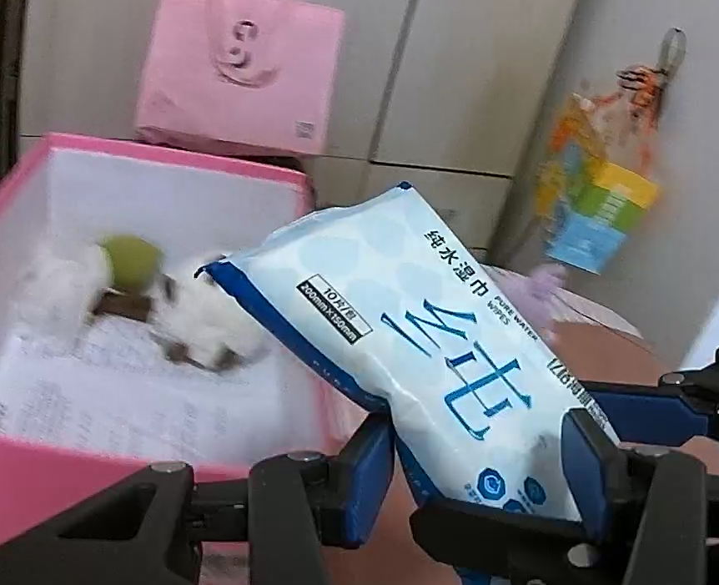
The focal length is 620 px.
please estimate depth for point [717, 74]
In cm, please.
79.6cm
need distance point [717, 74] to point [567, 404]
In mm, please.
874mm
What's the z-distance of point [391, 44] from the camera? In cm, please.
110.9cm
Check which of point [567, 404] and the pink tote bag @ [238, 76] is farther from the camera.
The pink tote bag @ [238, 76]
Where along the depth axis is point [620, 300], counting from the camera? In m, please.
0.991m
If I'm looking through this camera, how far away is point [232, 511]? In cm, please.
9.7cm
